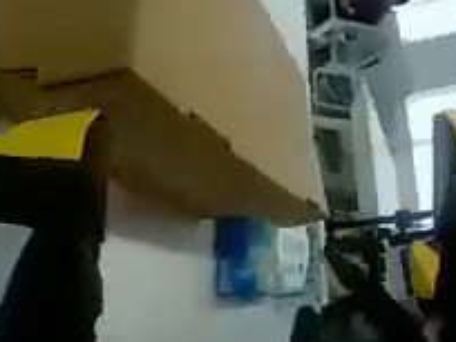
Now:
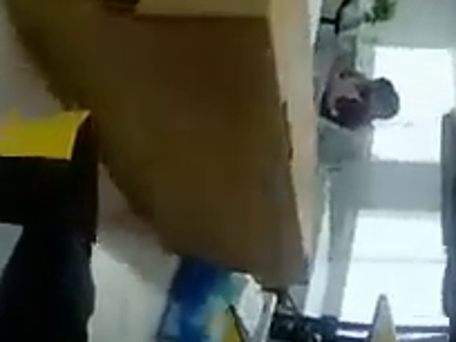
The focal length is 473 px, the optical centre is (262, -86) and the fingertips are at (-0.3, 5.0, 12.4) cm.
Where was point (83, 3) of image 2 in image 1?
[7, 75]
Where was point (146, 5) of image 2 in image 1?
[43, 74]
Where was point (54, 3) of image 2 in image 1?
out of view
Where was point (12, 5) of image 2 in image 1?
out of view
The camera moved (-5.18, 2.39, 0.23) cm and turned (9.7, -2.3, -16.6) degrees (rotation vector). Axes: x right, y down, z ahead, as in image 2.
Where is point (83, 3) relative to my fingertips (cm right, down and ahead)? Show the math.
Same point in image 1: (7, 75)
Lens distortion: too large to triangulate
Depth by eye ≈ 15.1 cm
Right of the camera ≈ -6.1 cm
Down from the camera ≈ 3.0 cm
From the fingertips = (right, down, depth) − fingertips = (-6.1, 3.0, 15.1) − (-0.3, 5.0, 12.4) = (-5.8, -2.0, 2.7) cm
Between the fingers? no
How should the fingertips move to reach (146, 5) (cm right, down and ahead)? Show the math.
Same point in image 1: (43, 74)
Lens distortion: too large to triangulate
Depth by eye ≈ 14.4 cm
Right of the camera = (x − centre x) × depth ÷ focal length = (146 − 262) × 14.4 ÷ 473 = -3.5 cm
Down from the camera = (y − centre y) × depth ÷ focal length = (5 − (-86)) × 14.4 ÷ 473 = 2.8 cm
From the fingertips = (right, down, depth) − fingertips = (-3.5, 2.8, 14.4) − (-0.3, 5.0, 12.4) = (-3.2, -2.2, 2.0) cm
Between the fingers? no
